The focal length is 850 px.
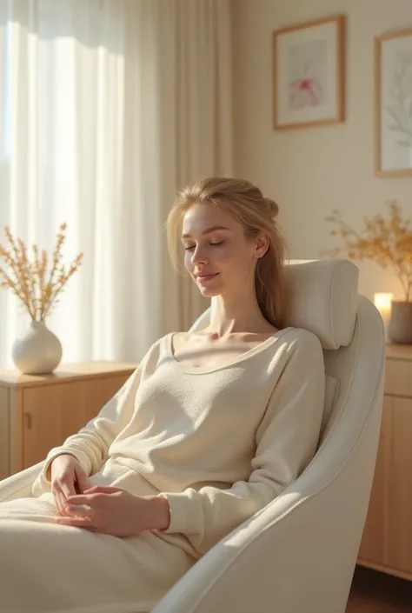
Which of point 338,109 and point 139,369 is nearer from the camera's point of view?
point 139,369

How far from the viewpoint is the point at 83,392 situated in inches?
111

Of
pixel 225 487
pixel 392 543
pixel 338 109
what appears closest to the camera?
pixel 225 487

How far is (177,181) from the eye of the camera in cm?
361

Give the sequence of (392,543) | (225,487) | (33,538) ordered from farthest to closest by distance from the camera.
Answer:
(392,543), (225,487), (33,538)

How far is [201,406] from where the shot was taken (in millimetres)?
1752

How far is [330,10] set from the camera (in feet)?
11.2

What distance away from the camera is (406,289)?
3.19m

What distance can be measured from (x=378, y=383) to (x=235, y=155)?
225 cm

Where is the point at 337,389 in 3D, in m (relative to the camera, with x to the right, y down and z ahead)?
(0.28, 0.18, 1.83)

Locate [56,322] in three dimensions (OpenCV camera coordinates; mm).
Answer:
(-566, 59, 3229)

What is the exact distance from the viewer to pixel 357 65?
3346mm

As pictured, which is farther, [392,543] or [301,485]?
[392,543]

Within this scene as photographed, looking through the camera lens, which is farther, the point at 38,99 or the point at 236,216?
the point at 38,99

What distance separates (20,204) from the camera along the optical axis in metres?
3.08

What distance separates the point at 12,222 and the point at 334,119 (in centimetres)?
134

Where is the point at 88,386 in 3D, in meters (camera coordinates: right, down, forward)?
(-0.39, 0.27, 2.84)

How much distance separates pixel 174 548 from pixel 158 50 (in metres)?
2.44

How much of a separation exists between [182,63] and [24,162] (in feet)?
2.97

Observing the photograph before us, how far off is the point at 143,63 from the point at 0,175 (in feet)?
2.73

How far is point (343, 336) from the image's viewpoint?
1833 mm

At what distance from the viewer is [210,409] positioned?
1.73 metres

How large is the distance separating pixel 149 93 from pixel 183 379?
1972 millimetres
